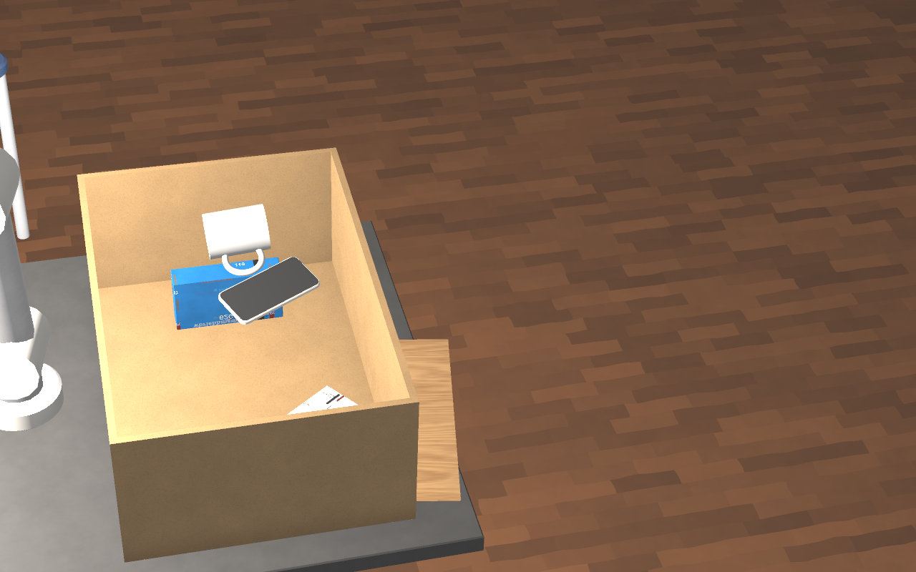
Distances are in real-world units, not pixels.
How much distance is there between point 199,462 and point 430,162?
6.850ft

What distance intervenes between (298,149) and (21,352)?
1896 millimetres

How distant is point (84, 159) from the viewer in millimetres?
4195

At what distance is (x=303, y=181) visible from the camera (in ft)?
8.95

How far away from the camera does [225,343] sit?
266.9 centimetres

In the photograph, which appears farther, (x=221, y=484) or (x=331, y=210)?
(x=331, y=210)

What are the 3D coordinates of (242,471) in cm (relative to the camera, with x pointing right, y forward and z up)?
(-28.3, 226.5, -24.3)

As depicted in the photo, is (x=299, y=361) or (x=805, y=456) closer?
(x=299, y=361)

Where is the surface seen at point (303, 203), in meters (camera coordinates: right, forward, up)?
(-0.247, 2.753, 0.132)

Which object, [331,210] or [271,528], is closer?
[271,528]

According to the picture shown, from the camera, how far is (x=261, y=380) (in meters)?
2.61

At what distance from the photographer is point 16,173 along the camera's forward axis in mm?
2340

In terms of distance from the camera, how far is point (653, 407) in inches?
140.75

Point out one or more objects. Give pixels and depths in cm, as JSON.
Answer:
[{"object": "mug", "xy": [237, 235], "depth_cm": 263.3}]

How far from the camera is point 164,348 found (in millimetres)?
2655

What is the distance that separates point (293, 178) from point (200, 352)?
312mm

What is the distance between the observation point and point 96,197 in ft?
8.71

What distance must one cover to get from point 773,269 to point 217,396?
1.76 m
